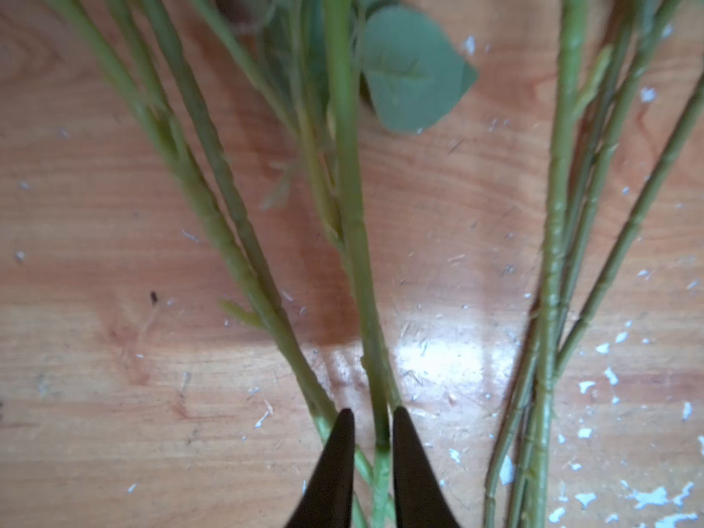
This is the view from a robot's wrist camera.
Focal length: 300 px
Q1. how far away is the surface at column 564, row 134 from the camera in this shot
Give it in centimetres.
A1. It's 10 centimetres away.

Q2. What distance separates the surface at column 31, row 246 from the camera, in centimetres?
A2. It's about 11 centimetres away.

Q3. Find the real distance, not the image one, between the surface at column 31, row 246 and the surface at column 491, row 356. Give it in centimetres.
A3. My estimate is 18 centimetres.

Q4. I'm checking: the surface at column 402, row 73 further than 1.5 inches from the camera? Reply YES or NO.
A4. YES

